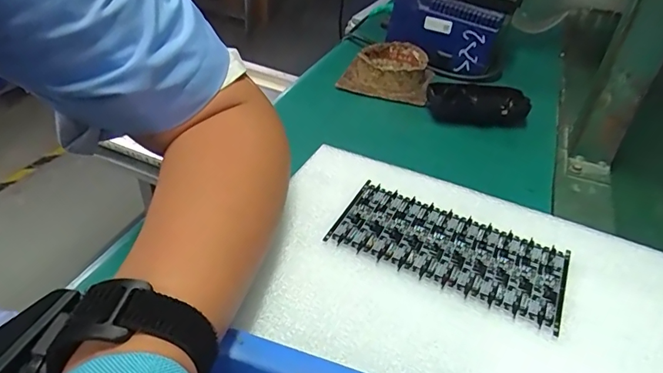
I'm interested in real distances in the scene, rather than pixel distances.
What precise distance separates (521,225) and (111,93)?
30.7 cm

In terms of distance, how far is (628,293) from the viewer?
0.316 metres

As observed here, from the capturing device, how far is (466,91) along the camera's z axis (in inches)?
20.43

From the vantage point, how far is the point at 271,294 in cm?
30.3

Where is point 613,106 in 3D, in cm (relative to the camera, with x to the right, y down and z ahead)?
(26.4, -7.4, 42.9)

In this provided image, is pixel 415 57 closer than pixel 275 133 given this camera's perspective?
No

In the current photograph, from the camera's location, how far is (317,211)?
1.210 ft

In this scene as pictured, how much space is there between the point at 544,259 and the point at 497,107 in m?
0.226

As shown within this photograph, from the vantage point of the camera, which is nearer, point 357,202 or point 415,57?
point 357,202

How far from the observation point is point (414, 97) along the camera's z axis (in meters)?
0.538

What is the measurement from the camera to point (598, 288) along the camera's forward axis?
1.043ft

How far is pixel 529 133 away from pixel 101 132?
417 mm

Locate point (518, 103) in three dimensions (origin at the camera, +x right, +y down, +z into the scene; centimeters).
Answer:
(20.8, -9.2, 51.1)

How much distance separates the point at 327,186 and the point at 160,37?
17.7cm

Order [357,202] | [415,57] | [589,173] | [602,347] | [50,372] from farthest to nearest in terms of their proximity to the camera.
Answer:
[415,57]
[589,173]
[357,202]
[602,347]
[50,372]

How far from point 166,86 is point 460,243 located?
0.769ft

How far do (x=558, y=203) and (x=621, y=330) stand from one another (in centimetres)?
15.4

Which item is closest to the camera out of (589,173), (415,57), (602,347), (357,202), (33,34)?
(33,34)

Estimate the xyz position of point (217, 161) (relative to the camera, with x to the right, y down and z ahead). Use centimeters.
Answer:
(-8.1, -1.8, 32.6)

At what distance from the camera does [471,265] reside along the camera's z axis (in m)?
0.329

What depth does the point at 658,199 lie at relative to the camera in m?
0.441

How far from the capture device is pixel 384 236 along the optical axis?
1.136 ft

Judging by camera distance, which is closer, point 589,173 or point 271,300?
point 271,300
